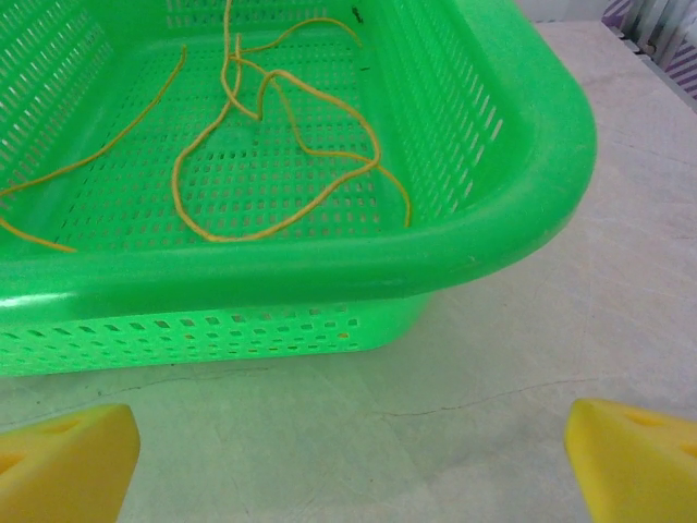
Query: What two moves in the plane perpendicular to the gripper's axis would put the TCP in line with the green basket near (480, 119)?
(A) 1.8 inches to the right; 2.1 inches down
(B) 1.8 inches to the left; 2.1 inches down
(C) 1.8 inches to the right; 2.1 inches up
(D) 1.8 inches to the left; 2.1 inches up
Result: C
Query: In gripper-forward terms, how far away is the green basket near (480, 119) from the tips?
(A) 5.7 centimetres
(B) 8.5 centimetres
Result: B
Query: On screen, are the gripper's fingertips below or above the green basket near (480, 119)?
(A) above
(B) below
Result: B
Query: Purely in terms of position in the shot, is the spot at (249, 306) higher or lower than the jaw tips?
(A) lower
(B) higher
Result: B
